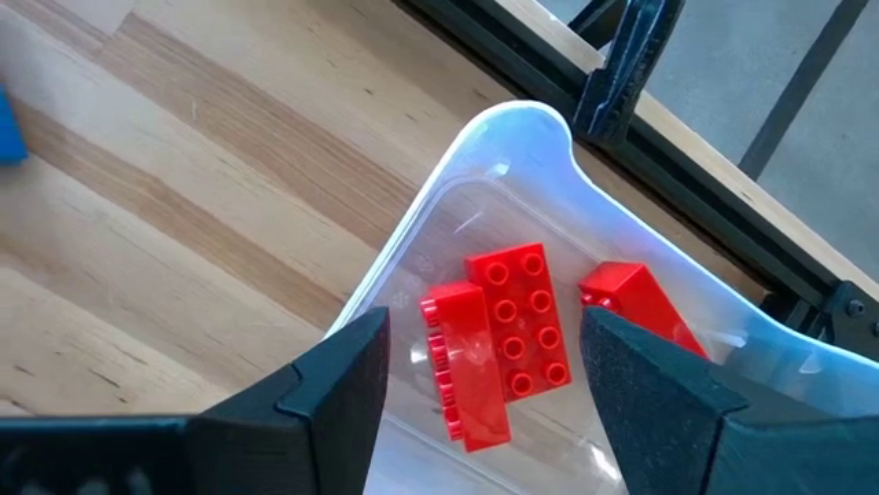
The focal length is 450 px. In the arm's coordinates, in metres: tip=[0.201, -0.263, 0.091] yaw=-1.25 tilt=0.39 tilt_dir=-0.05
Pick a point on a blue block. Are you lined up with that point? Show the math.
Blue block: at (14, 151)
Going straight down, the gripper lands at: (449, 296)
Gap right in the picture ≈ -0.167 m
Gap up in the picture ≈ 0.056 m
Picture right, in the arm's axes = (cos(yaw), sin(yaw)) = (cos(-1.25), sin(-1.25)) = (0.315, -0.949)
Picture up, in the arm's axes = (-sin(yaw), cos(yaw)) = (0.949, 0.315)
Move = gap right · picture right + gap up · picture up = -0.167 · (0.315, -0.949) + 0.056 · (0.949, 0.315) = (0.001, 0.176) m
Goal = tip + move = (0.201, -0.263) + (0.001, 0.176) = (0.202, -0.087) m
Distance to move = √(0.001² + 0.176²) = 0.176 m
Lined up (within 0.02 m)? 0.176 ≥ 0.02, so no
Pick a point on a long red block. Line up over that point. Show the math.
Long red block: at (511, 270)
Going straight down, the gripper lands at: (449, 296)
Gap right in the picture ≈ 0.028 m
Gap up in the picture ≈ 0.010 m
Picture right, in the arm's axes = (cos(yaw), sin(yaw)) = (cos(-1.25), sin(-1.25)) = (0.315, -0.949)
Picture up, in the arm's axes = (-sin(yaw), cos(yaw)) = (0.949, 0.315)
Move = gap right · picture right + gap up · picture up = 0.028 · (0.315, -0.949) + 0.010 · (0.949, 0.315) = (0.018, -0.023) m
Goal = tip + move = (0.201, -0.263) + (0.018, -0.023) = (0.219, -0.286) m
Distance to move = √(0.018² + (-0.023)²) = 0.029 m
Lined up to begin with (within 0.02 m)? 0.029 ≥ 0.02, so no
